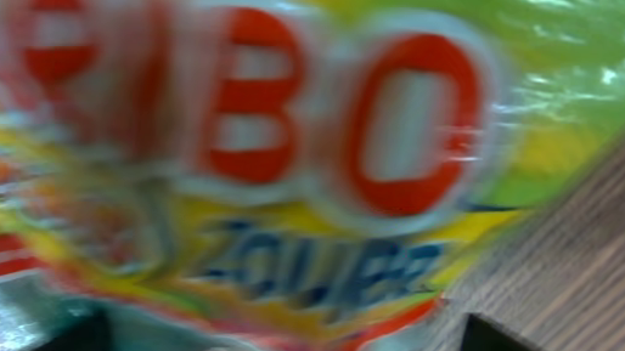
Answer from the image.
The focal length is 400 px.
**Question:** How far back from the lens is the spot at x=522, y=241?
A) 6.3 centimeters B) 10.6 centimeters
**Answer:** B) 10.6 centimeters

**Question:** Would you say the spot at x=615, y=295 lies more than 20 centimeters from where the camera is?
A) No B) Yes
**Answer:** A) No

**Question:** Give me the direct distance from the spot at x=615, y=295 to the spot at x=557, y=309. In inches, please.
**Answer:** 0.6 inches.

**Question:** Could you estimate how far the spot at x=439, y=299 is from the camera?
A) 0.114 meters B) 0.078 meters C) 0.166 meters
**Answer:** A) 0.114 meters

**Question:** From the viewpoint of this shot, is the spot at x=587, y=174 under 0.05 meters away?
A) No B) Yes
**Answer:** A) No

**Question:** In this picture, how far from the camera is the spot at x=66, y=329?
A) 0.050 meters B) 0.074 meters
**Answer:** B) 0.074 meters

